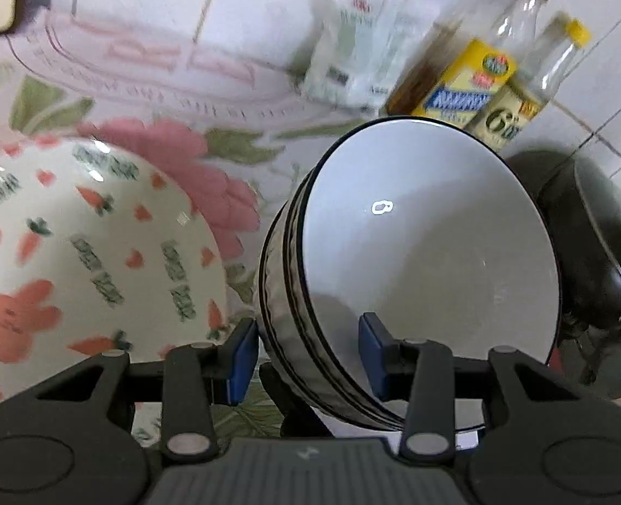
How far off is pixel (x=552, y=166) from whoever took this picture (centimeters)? About 60.8 cm.
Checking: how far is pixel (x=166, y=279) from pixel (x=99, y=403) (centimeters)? Around 17.9 cm, point to point.
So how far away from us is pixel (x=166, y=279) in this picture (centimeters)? Maybe 24.1 cm.
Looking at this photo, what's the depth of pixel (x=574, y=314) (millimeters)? Maybe 500 mm.
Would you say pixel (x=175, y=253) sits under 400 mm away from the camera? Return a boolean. True
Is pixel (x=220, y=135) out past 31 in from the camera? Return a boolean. False
